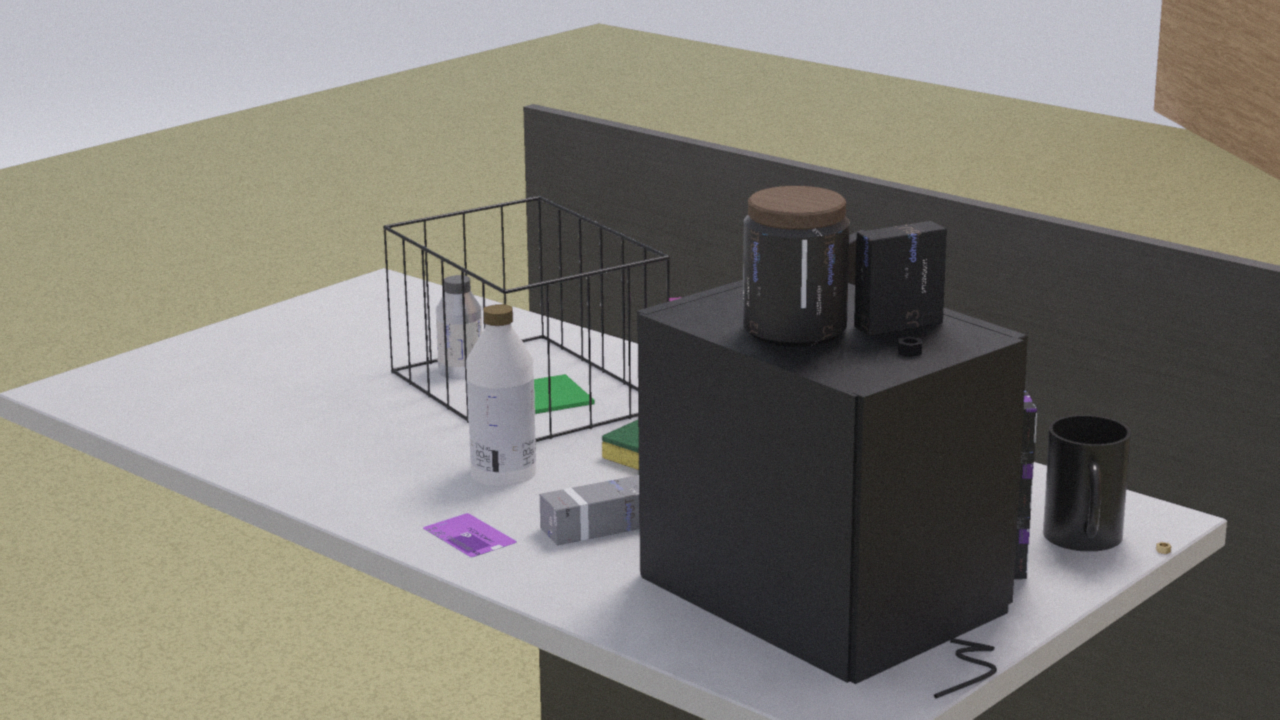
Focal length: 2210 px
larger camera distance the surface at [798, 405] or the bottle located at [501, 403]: The bottle located at [501, 403]
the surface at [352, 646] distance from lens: 3.73 m
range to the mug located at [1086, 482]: 2.06 m
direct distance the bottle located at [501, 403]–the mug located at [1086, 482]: 0.58 m
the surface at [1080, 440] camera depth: 2.12 m
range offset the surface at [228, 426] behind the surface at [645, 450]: 0.40 m
